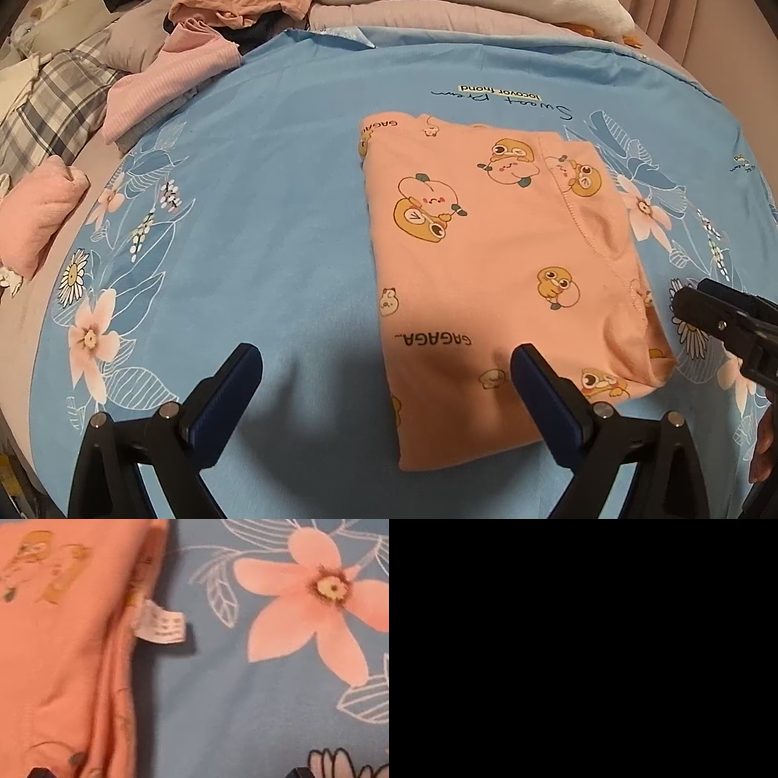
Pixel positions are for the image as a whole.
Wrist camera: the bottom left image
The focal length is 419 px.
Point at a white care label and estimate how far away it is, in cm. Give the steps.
Position in the image: (162, 627)
Opposite edges: (137, 616), (185, 632)
Apparent size = √((185 - 137)² + (632 - 616)²) = 51 px
True size ≈ 2.2 cm
Depth = focal length · true size / apparent size = 419 · 2.2 / 51 = 18.1 cm
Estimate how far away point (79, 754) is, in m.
0.145
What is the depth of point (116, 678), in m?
0.160
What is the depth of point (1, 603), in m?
0.210
